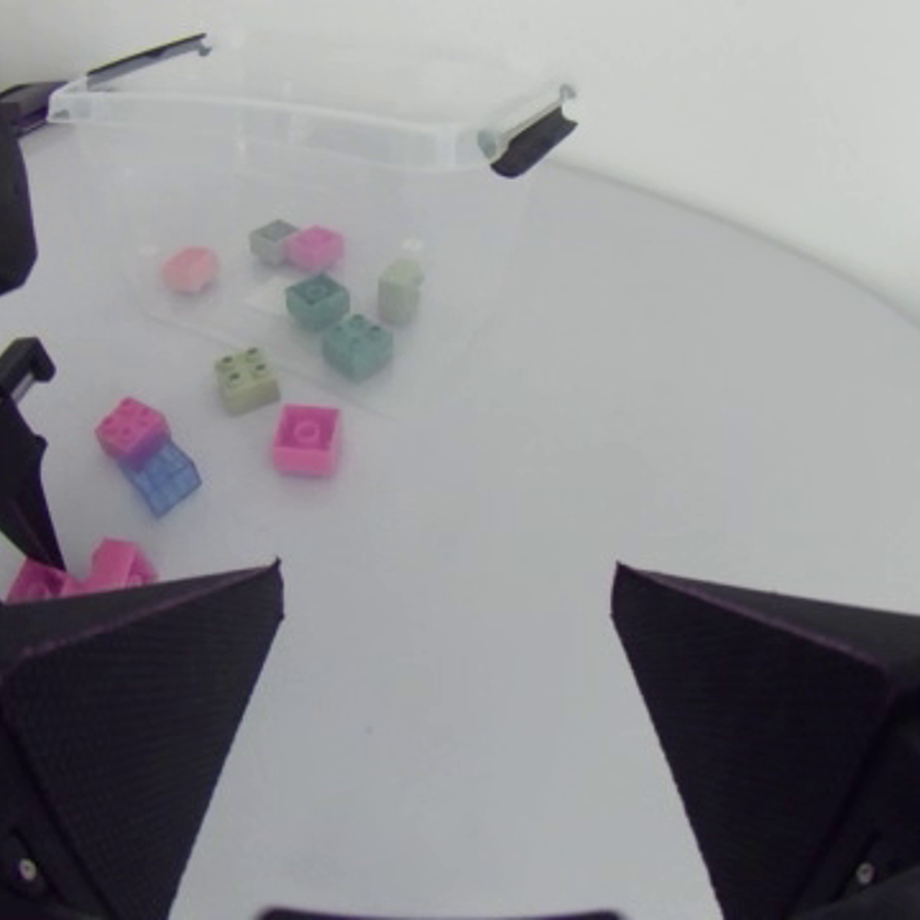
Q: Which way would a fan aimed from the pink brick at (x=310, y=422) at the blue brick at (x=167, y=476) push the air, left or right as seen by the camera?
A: Left
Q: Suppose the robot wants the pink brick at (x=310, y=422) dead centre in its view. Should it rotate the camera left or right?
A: Left
